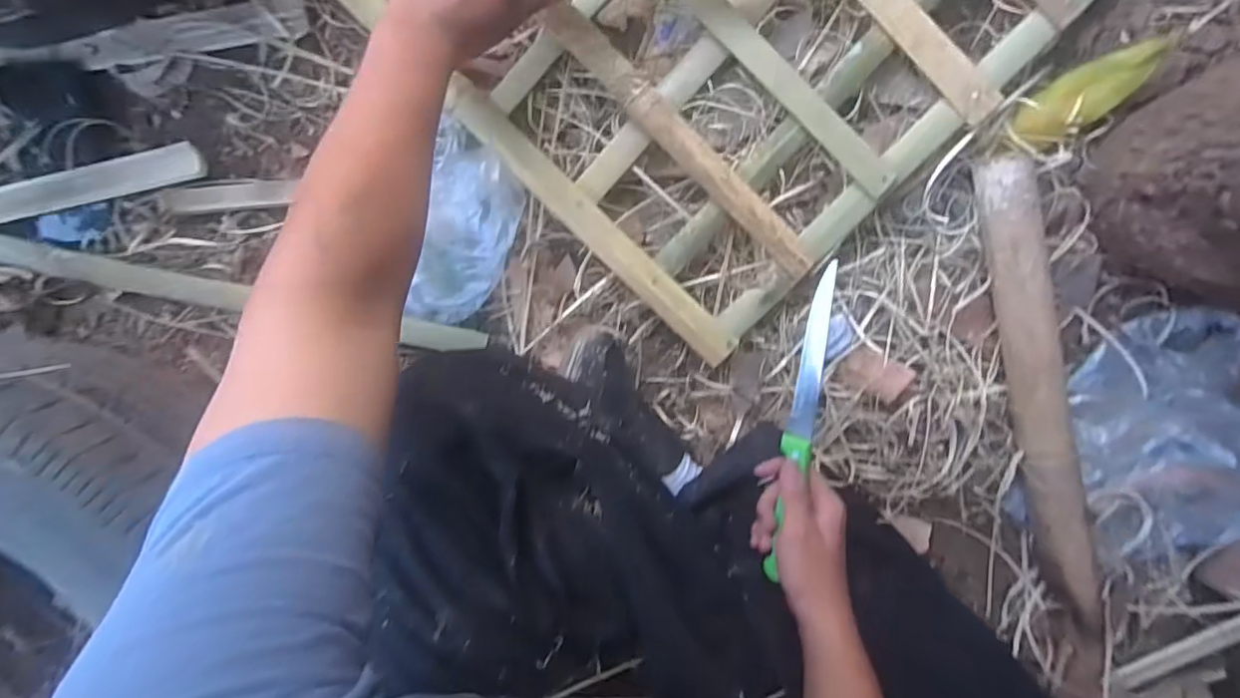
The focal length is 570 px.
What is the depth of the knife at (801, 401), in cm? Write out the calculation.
Opposite edges: (827, 264), (778, 581)
Actual size across the line of sight ≈ 25.8 cm
Size in pixels = √((827 - 778)² + (581 - 264)²) = 321 px
Distance = focal length × actual size / size in pixels = 570 × 25.8 / 321 = 45.8 cm
